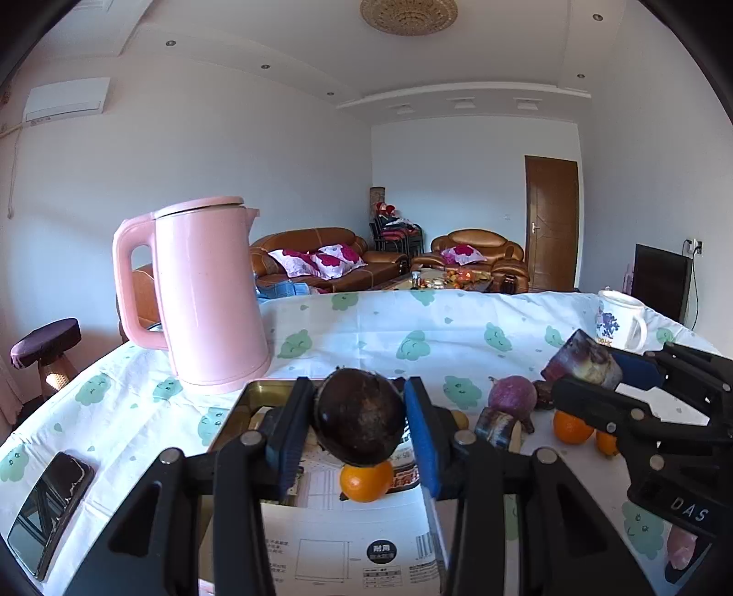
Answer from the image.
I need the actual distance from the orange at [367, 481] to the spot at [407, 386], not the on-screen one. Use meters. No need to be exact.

About 0.1 metres

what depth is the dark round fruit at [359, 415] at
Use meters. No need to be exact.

About 0.1 metres

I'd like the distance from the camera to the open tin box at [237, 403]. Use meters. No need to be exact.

About 0.2 metres

